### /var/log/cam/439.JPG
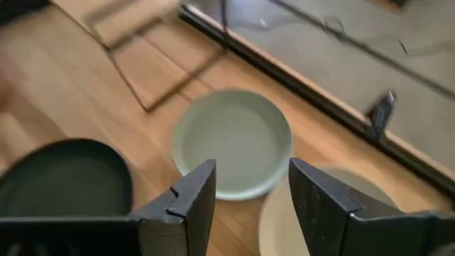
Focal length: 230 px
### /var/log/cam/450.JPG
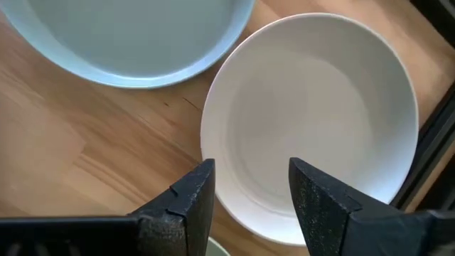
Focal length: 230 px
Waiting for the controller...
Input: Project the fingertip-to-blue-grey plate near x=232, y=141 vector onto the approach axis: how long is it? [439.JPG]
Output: 24.7 centimetres.
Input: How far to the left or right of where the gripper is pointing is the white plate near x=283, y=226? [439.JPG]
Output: 6.0 centimetres to the right.
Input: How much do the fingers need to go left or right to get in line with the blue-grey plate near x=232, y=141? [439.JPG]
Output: 0.9 centimetres to the left.
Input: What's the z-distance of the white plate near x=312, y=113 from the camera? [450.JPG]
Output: 22.1 centimetres.
